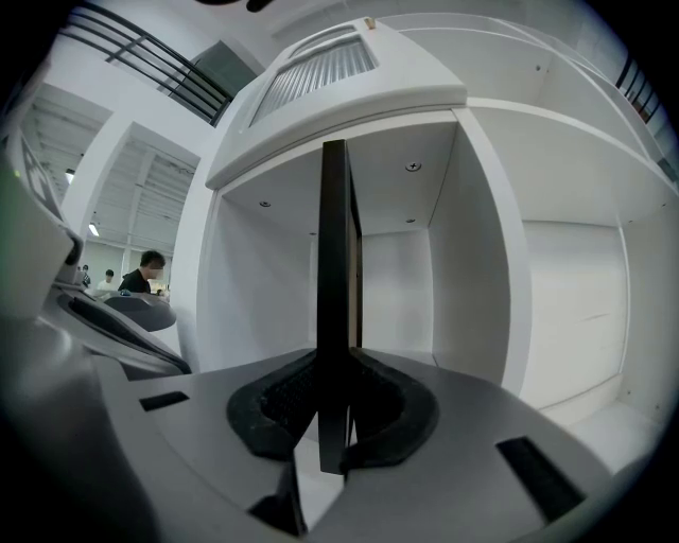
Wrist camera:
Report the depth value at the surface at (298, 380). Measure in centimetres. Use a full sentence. The surface at (298, 380) appears at a camera distance of 7 centimetres.
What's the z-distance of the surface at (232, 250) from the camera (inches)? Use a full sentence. The range from the camera to the surface at (232, 250) is 7 inches.
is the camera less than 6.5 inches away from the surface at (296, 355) Yes
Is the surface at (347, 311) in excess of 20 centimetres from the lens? No
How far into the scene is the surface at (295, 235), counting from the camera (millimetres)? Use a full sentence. Seen from the camera, the surface at (295, 235) lies at a depth of 320 millimetres.
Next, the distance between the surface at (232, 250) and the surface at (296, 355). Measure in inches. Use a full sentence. In the real scene, the surface at (232, 250) and the surface at (296, 355) are separated by 7 inches, point to point.
